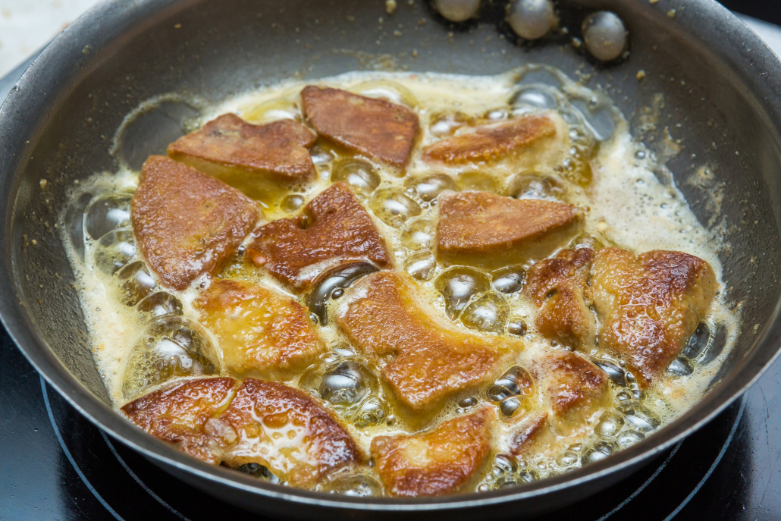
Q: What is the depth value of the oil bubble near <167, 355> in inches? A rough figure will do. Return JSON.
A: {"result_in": 12}
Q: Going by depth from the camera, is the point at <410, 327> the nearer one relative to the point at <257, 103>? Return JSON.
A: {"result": true}
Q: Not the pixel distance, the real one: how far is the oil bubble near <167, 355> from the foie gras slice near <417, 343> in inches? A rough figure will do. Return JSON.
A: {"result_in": 3}
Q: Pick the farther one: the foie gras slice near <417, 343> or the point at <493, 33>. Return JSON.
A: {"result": "point at <493, 33>"}
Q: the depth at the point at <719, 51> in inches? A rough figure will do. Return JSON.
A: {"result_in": 13}
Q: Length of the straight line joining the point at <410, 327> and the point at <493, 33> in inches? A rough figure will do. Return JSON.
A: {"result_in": 6}
